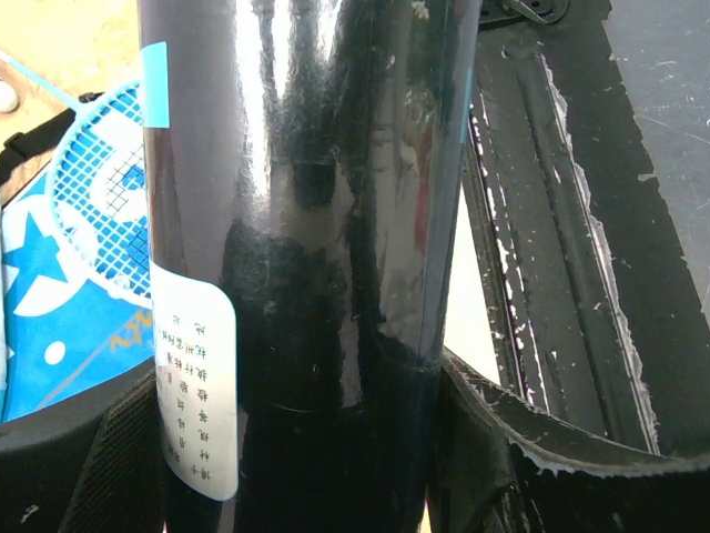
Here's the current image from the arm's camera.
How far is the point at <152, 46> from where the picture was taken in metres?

0.076

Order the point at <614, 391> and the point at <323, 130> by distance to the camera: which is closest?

point at <323, 130>

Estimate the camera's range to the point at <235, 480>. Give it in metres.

0.086

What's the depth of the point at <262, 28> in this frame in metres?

0.068

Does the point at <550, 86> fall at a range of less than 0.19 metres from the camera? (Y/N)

N

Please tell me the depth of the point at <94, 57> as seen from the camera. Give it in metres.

0.452

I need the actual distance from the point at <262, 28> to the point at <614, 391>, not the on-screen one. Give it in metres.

0.291

